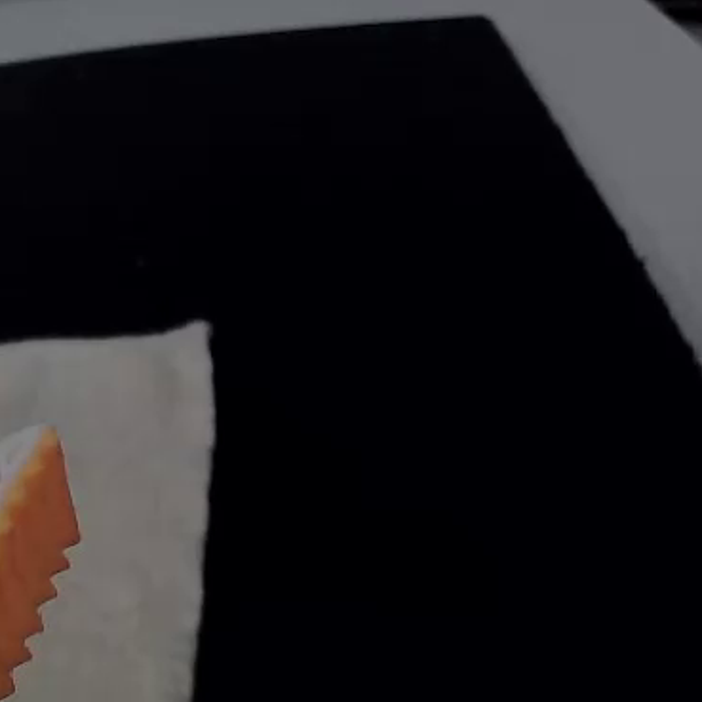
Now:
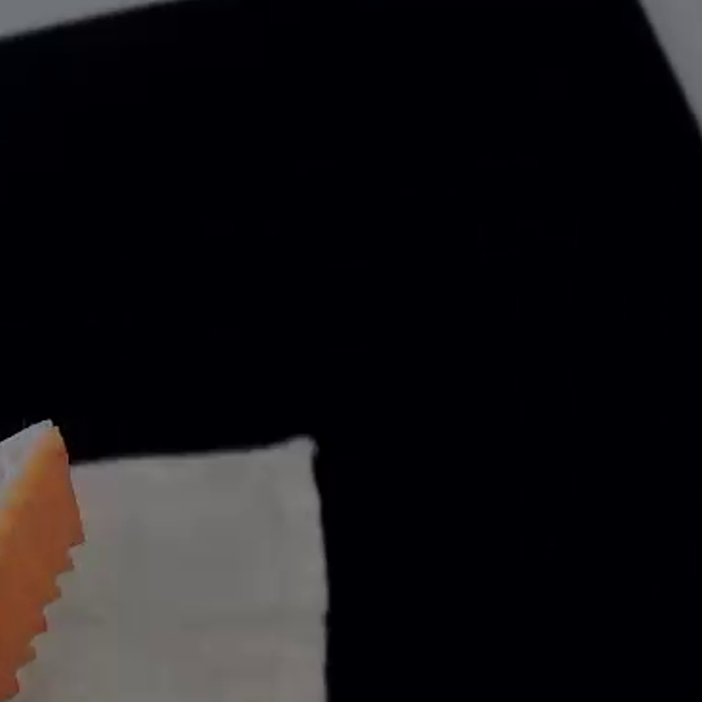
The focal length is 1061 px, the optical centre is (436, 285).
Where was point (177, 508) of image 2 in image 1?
[78, 372]
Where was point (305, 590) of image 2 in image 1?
[196, 423]
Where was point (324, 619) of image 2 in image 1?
[213, 446]
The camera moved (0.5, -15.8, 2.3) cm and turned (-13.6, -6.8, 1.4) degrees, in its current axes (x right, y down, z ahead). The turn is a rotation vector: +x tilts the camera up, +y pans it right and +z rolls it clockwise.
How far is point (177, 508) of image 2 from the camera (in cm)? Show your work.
Match in image 1: (78, 372)
Lens distortion: too large to triangulate
Estimated depth ~ 42.2 cm
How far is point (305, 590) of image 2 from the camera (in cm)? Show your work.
Match in image 1: (196, 423)
Lens distortion: too large to triangulate
Estimated depth ~ 38.6 cm
